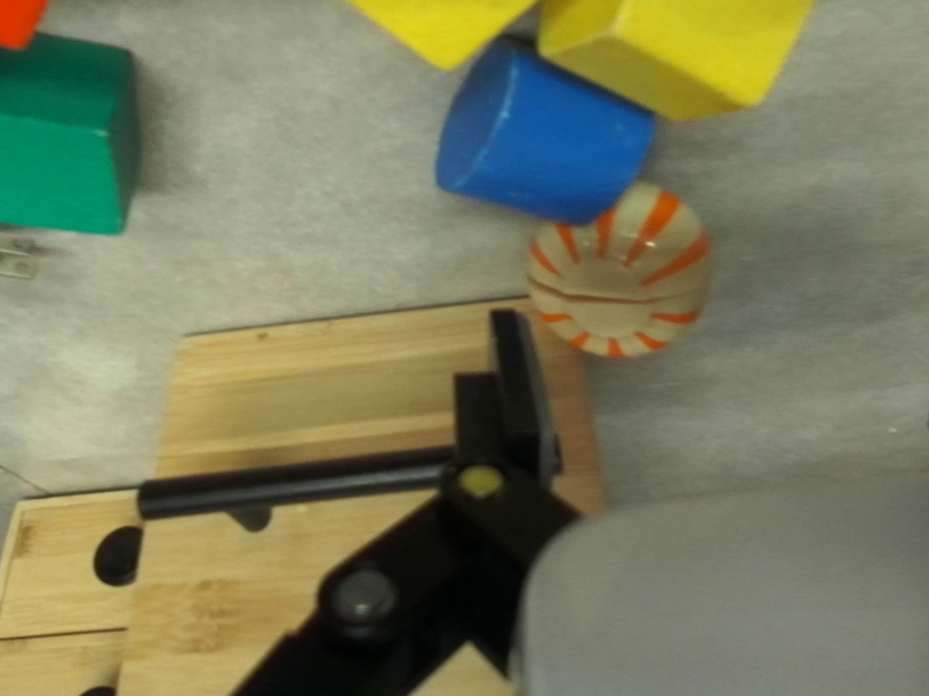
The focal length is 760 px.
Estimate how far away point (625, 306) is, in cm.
21.6
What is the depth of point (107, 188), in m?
0.185
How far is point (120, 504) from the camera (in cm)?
43.4
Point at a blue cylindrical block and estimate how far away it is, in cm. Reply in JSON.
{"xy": [547, 134], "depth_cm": 17.7}
